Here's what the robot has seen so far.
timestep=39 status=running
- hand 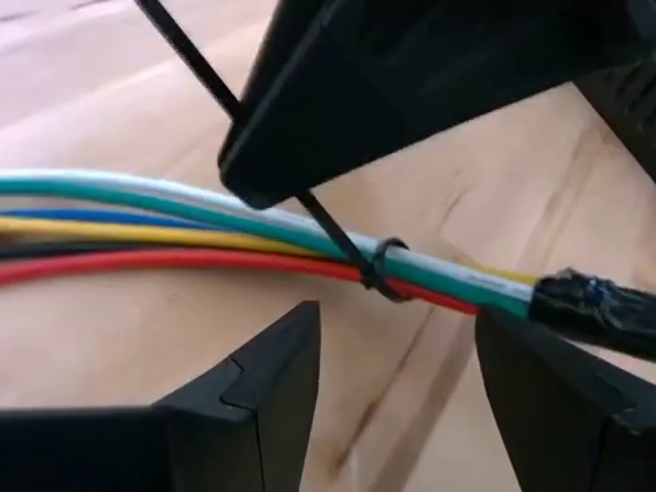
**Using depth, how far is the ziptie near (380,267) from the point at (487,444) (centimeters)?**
Roughly 6.3 cm

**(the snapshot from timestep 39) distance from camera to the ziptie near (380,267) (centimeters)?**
Roughly 12.5 cm

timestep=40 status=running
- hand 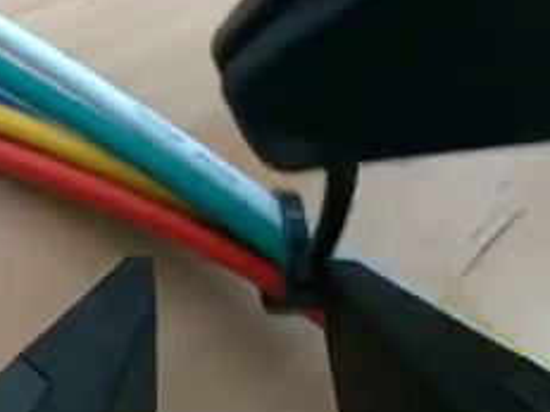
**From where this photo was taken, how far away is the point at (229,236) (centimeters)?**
Roughly 12.7 cm

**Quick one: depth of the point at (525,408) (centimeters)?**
Roughly 6.8 cm

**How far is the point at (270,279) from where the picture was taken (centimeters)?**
Roughly 12.7 cm

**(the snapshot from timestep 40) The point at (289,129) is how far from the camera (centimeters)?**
Roughly 8.1 cm

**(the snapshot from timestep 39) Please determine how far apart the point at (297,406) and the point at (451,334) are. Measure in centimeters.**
Roughly 8.6 cm

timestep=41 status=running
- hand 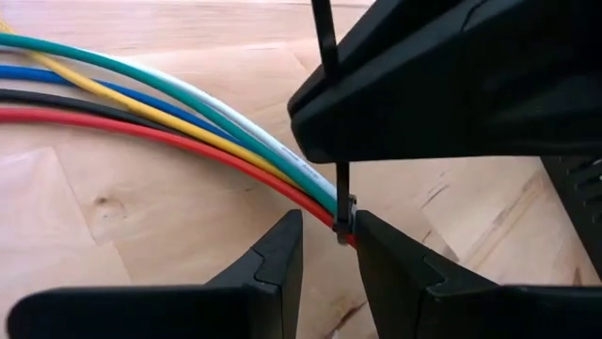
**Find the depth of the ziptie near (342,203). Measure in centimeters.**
Roughly 10.6 cm

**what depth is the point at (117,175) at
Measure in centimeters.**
Roughly 11.5 cm

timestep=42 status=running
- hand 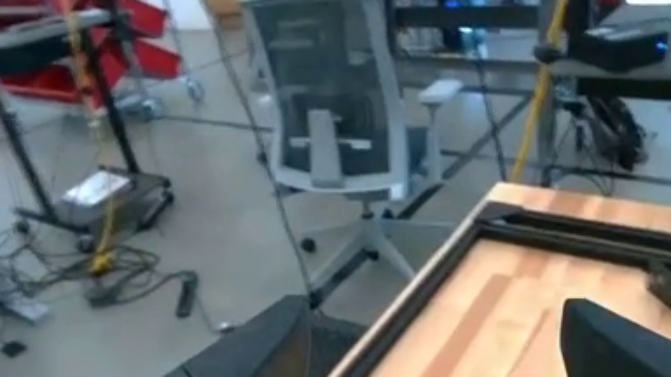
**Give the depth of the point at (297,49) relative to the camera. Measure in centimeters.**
Roughly 177.8 cm

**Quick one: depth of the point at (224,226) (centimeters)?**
Roughly 278.4 cm

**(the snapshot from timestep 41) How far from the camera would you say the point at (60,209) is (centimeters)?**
Roughly 10.1 cm

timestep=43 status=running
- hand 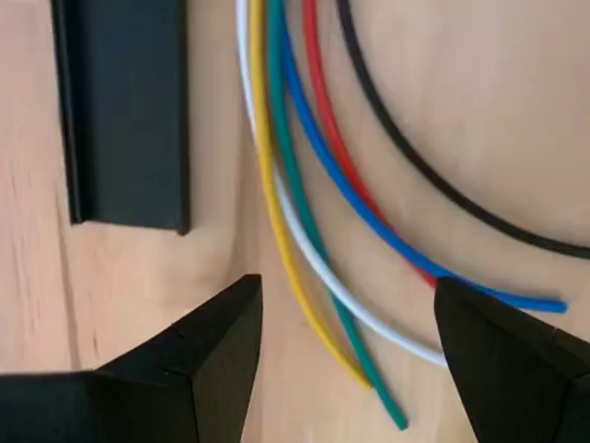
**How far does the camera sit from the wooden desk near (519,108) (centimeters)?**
Roughly 13.9 cm

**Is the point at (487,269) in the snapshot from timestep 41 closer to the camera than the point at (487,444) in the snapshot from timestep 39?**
No

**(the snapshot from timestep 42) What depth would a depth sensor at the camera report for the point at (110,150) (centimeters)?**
Roughly 355.5 cm

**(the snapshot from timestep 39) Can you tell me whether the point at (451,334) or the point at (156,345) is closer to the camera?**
The point at (156,345)

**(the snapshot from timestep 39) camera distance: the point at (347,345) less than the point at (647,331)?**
No

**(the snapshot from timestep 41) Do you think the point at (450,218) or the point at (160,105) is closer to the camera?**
The point at (160,105)

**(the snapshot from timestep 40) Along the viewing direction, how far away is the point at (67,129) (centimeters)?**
Roughly 12.5 cm

